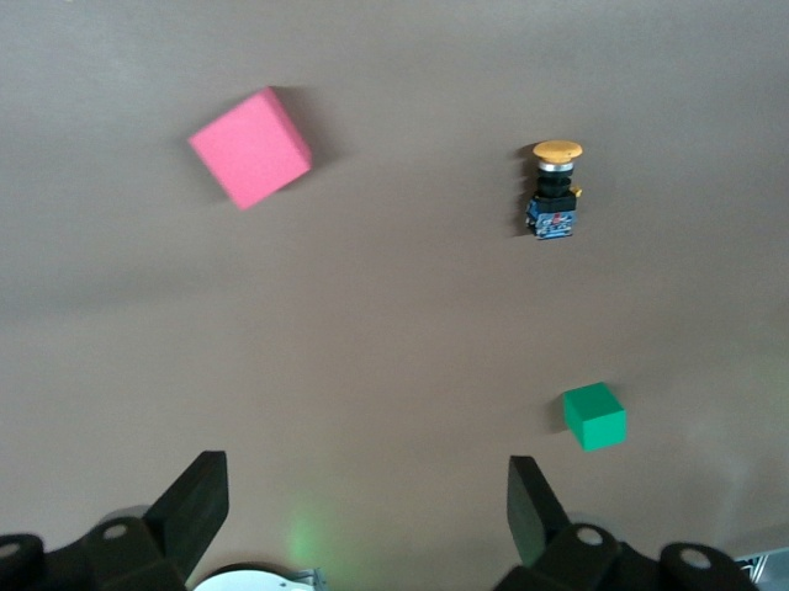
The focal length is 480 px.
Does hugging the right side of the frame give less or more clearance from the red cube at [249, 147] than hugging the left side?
more
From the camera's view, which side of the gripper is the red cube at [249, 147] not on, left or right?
right
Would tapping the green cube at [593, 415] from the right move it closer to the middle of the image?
yes
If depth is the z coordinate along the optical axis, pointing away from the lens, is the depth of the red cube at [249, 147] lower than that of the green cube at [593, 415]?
yes
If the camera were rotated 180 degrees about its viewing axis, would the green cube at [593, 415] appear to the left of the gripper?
yes
